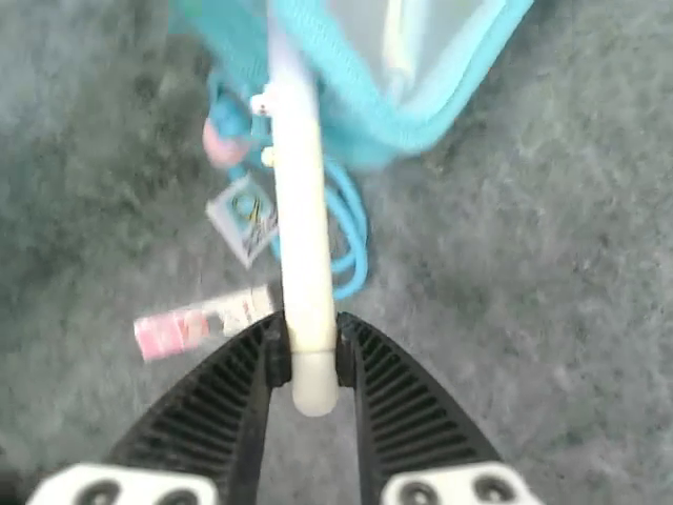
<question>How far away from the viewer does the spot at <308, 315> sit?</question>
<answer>about 127 mm</answer>
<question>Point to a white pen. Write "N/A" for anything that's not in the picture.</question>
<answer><298, 199></answer>
